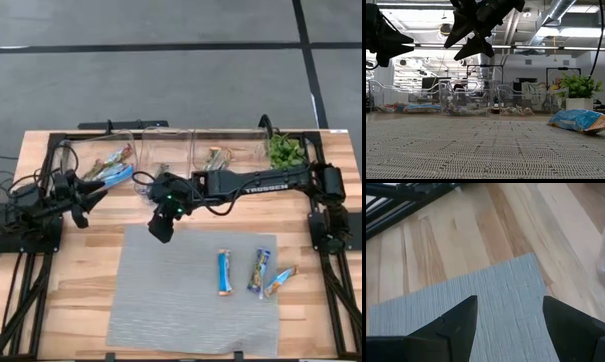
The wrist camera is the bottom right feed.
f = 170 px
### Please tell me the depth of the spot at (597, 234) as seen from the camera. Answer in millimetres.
243 mm

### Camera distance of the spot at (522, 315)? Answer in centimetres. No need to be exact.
25 cm

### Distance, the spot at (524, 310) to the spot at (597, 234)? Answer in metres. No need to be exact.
0.16 m

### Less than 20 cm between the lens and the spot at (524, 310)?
no

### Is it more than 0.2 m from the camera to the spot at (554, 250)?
yes

